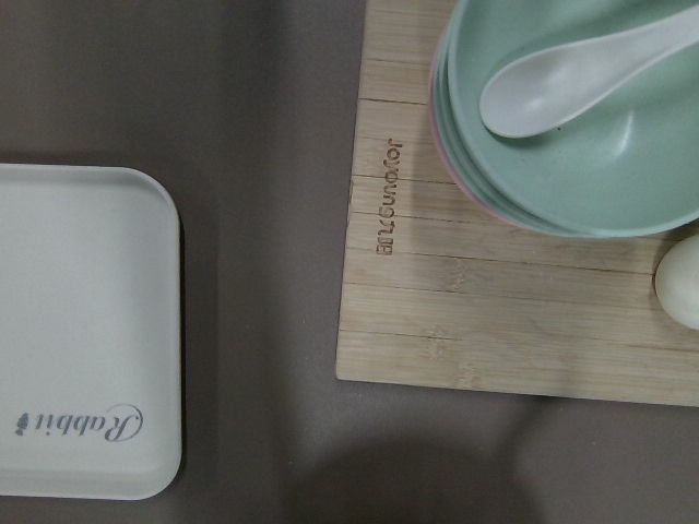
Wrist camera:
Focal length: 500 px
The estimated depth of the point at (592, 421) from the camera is 13.6 inches.
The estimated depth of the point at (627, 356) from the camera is 12.7 inches.
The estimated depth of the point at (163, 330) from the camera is 13.2 inches.
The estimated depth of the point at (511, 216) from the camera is 8.9 inches.
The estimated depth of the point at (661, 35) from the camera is 8.2 inches.
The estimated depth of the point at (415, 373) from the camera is 12.8 inches.
